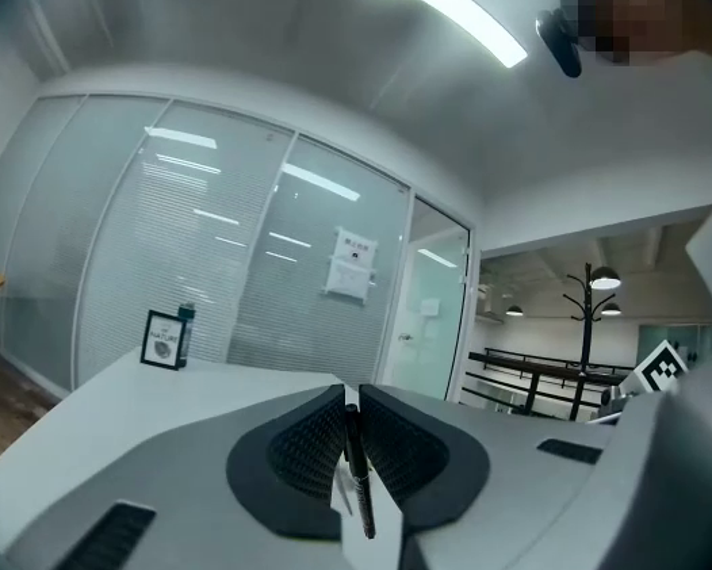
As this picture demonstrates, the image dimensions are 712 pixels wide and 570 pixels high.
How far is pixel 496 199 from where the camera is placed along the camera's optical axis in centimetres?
216.1

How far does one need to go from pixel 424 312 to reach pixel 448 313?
0.267 metres

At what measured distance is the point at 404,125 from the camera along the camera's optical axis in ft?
6.120

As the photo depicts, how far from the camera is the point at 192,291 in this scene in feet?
3.381

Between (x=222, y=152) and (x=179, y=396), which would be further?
(x=222, y=152)

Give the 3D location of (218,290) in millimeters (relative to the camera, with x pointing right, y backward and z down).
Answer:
(-831, -1097, 34)

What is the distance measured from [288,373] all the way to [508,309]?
4930mm

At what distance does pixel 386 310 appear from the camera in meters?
1.595

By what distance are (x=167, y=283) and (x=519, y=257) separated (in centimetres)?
494.0

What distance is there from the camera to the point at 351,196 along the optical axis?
1.539 meters

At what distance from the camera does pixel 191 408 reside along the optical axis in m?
0.427

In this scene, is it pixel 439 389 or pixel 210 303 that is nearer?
pixel 210 303

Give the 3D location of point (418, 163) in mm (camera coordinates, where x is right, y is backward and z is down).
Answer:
(661, -1903, -1273)

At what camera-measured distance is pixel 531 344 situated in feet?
11.852

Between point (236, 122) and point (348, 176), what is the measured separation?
1011 mm

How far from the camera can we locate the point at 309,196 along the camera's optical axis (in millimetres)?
1395

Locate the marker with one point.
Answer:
(356,470)

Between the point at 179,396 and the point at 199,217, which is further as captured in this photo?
the point at 199,217
